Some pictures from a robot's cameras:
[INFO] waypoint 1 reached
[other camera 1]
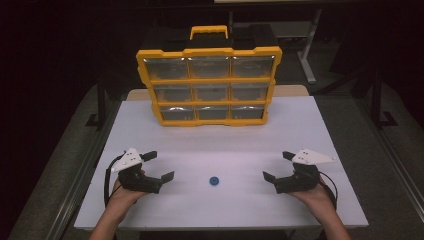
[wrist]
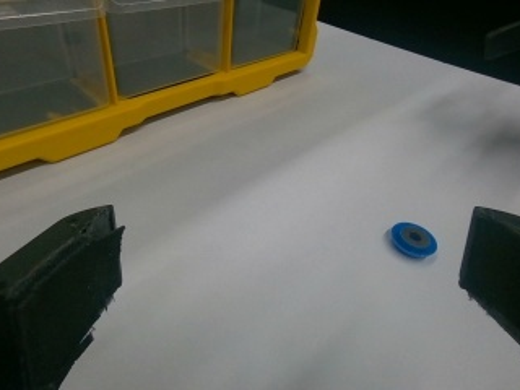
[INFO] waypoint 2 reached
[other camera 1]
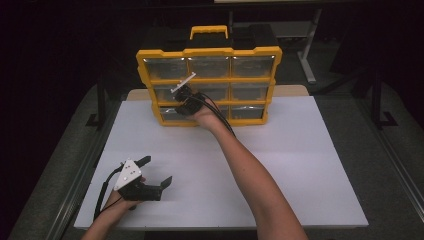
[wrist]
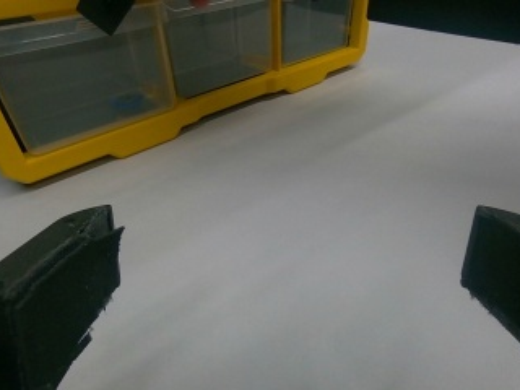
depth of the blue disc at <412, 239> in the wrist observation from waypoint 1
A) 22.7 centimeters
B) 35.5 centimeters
A)
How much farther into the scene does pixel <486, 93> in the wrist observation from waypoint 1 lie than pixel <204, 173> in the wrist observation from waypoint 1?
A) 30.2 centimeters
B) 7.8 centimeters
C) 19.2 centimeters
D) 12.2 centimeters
C)
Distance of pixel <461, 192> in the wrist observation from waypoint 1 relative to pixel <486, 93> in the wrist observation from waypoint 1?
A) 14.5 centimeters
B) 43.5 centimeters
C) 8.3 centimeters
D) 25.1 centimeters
D)
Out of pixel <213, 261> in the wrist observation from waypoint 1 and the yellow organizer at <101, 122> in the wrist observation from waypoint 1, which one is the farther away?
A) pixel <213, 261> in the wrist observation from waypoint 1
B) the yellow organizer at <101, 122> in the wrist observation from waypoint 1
B)
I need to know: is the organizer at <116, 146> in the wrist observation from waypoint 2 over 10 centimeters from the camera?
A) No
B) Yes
B)
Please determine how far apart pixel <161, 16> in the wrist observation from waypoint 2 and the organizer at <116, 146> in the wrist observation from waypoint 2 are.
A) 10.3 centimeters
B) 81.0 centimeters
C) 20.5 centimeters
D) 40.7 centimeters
A)
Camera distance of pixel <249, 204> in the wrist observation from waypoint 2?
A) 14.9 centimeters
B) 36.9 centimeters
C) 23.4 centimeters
C)
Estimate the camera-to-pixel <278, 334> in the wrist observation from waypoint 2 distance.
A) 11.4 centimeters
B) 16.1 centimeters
B)
